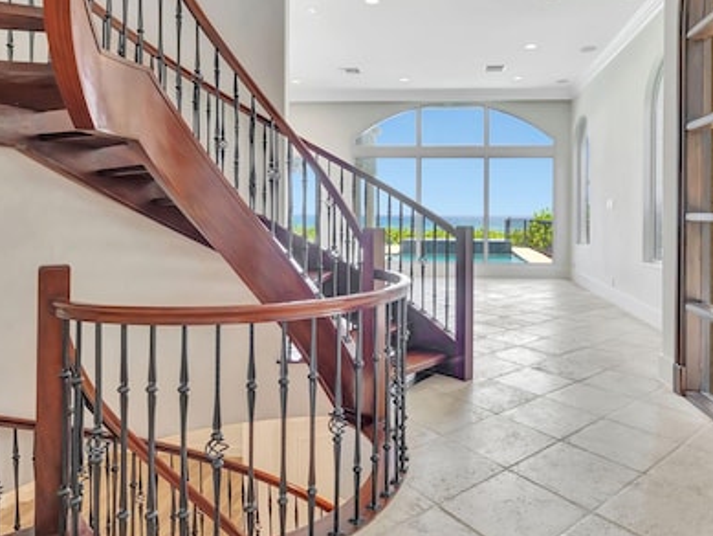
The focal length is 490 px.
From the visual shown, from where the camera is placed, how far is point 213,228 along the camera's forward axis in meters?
3.04

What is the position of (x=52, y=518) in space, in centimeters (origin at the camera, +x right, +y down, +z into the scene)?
(-112, 93, 216)

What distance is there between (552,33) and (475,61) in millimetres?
1351

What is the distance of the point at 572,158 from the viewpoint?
8.12 meters

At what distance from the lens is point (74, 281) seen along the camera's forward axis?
3814 mm

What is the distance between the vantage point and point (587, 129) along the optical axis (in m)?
7.34

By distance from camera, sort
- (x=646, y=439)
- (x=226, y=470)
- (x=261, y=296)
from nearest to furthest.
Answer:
(x=646, y=439) → (x=261, y=296) → (x=226, y=470)

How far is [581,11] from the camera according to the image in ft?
15.6

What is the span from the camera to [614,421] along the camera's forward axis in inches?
107

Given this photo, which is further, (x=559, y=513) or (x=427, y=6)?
(x=427, y=6)

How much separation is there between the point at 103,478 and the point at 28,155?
2919 millimetres

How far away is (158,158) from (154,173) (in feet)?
0.26

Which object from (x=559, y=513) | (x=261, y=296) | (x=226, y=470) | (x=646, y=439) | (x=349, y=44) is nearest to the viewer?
(x=559, y=513)

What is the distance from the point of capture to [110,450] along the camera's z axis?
434 centimetres

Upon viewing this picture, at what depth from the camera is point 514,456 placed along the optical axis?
2428 millimetres

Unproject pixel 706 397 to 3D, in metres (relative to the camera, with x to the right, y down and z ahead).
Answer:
(2.15, 0.79, 2.81)

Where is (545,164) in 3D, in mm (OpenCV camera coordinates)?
(3438, -1885, 8405)

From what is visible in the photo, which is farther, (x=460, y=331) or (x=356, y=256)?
(x=356, y=256)

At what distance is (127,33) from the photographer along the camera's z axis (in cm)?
277

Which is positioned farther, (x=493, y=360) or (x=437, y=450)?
(x=493, y=360)

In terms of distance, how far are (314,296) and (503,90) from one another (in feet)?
21.2

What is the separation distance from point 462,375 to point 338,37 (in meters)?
4.51

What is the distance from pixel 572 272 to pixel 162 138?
293 inches
